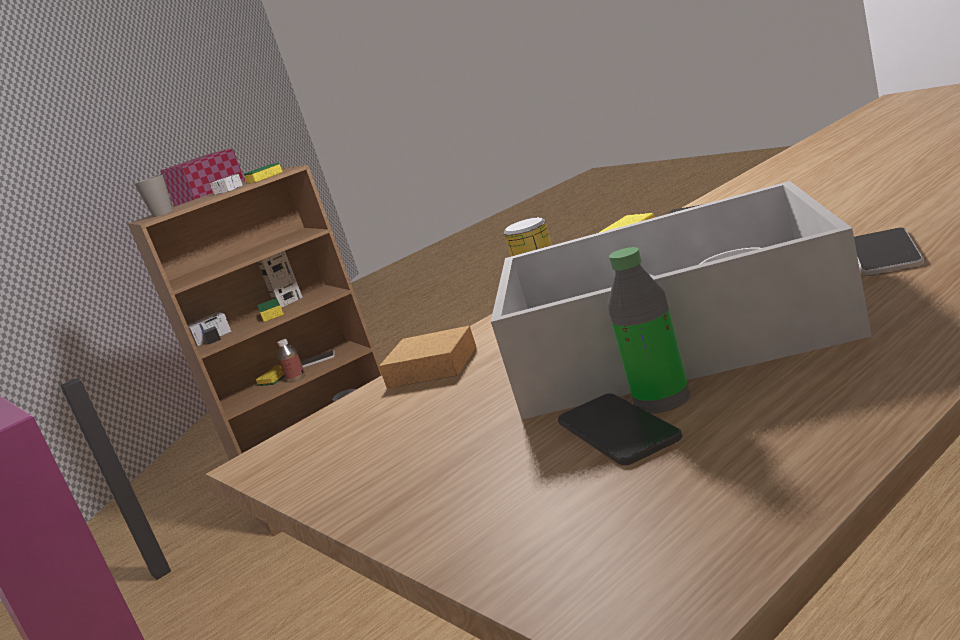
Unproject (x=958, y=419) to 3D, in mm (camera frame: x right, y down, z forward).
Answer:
(409, 85, 758)

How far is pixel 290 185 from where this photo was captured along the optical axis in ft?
9.86

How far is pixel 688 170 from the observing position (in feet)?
20.54

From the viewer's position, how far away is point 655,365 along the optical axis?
34.99 inches

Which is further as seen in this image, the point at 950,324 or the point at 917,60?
the point at 917,60

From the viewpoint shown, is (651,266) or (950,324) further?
(651,266)

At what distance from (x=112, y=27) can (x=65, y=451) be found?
82.06 inches

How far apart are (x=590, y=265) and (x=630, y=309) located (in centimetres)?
31.5

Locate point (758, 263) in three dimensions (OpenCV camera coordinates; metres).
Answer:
(0.286, -0.058, 0.910)

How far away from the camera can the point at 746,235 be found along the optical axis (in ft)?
3.78

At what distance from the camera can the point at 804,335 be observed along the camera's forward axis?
3.053ft

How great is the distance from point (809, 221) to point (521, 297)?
368 millimetres

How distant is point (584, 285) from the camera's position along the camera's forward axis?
119.2cm

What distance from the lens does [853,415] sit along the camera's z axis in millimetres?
789

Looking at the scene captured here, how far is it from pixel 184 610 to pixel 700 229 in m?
2.11

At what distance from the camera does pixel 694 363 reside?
0.95m

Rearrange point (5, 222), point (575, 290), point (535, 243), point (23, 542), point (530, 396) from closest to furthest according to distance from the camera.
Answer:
point (530, 396), point (575, 290), point (535, 243), point (23, 542), point (5, 222)

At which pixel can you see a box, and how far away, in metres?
(428, 357), 1.183 metres
